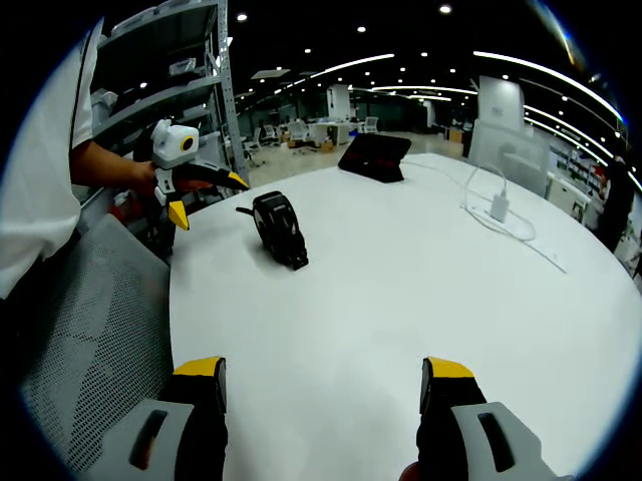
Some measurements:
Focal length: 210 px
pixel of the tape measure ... (x=279, y=226)
